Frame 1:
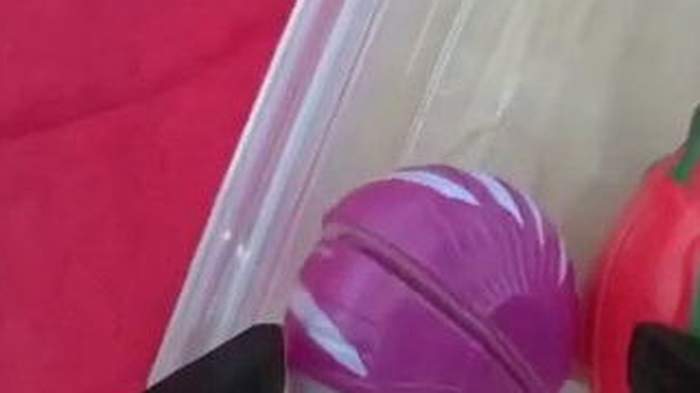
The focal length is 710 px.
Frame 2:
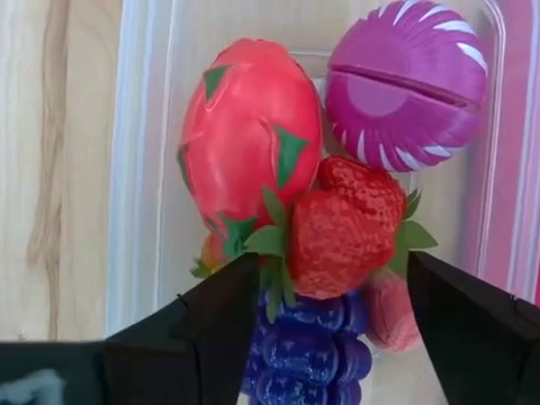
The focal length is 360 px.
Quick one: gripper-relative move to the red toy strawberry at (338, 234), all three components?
Right 0.002 metres, then up 0.009 metres, then forward 0.004 metres
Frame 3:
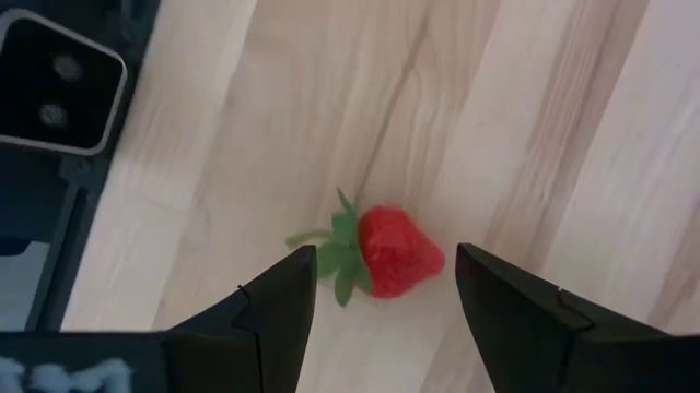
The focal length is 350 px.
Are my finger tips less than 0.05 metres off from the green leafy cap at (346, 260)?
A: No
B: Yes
B
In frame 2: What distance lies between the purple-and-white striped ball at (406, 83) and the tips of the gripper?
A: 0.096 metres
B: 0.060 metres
B
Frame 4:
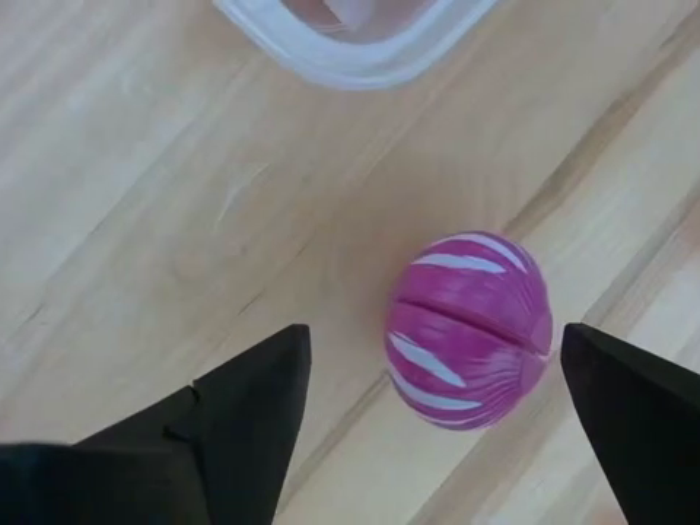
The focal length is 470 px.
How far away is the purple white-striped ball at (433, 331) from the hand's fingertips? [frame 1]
0.010 metres
